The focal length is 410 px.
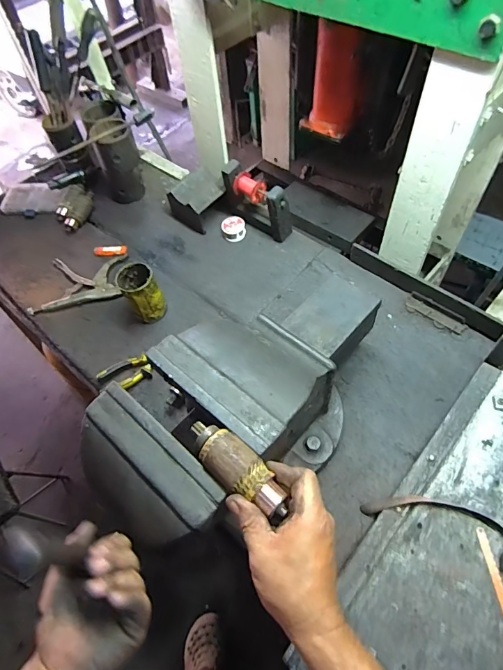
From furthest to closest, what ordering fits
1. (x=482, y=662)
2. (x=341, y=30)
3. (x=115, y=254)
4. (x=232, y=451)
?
(x=115, y=254)
(x=341, y=30)
(x=482, y=662)
(x=232, y=451)

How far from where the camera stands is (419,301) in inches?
33.22

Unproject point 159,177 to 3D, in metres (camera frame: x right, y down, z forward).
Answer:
(-0.261, -0.448, 1.157)

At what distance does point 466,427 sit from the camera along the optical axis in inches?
26.76

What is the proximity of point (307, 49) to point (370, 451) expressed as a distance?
90.6 cm

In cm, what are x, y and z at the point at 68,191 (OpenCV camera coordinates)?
(-48.8, -38.4, 108.2)

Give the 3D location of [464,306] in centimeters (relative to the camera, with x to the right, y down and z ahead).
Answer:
(42.0, -5.7, 80.0)

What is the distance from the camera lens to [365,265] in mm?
886

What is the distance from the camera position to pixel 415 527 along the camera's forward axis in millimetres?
601

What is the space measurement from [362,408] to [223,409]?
0.363 meters

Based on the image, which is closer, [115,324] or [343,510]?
[343,510]

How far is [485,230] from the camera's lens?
4.763 feet

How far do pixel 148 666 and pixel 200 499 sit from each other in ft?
3.819

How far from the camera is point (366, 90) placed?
3.187ft

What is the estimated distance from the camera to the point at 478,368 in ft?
2.434

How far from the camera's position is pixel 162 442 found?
45.0cm

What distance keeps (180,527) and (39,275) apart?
2.733ft

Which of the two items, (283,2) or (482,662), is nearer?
(482,662)

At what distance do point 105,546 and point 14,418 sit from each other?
149.7 centimetres

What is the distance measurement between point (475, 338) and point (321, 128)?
2.060 feet

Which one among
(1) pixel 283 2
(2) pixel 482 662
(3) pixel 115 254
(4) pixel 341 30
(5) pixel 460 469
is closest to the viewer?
(2) pixel 482 662

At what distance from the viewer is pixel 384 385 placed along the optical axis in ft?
2.518

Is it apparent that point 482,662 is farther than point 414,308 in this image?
No
